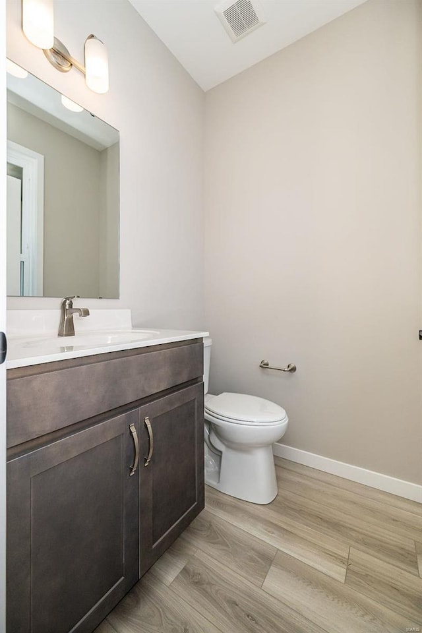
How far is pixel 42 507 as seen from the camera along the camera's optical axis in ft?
2.09

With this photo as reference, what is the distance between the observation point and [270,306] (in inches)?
75.0

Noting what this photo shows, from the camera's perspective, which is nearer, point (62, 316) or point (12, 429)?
point (12, 429)

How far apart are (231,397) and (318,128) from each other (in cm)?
168

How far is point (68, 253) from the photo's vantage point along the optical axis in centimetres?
129

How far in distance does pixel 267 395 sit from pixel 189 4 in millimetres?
2313

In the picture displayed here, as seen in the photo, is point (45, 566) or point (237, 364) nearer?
point (45, 566)

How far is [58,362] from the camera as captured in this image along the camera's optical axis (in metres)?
0.68

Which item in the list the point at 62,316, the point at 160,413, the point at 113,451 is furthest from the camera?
the point at 62,316

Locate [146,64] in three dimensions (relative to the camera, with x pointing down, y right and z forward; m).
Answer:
(-1.45, -0.37, 1.64)

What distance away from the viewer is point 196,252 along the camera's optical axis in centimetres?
213

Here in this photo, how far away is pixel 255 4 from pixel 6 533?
242 centimetres

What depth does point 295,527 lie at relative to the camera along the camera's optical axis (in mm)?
1276

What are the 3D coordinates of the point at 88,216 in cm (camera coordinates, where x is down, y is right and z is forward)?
(-48, -59, 137)

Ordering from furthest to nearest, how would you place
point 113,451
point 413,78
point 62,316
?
point 413,78
point 62,316
point 113,451

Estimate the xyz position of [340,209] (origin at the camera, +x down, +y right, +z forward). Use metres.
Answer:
(-0.62, 0.75, 1.64)

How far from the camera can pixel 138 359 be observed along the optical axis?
90 centimetres

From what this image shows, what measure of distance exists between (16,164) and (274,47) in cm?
176

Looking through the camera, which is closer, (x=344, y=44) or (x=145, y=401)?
(x=145, y=401)

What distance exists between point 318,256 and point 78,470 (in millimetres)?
1592

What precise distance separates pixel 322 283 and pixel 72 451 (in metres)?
1.52

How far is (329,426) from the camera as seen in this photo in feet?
5.61

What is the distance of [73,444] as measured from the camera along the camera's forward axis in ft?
2.31
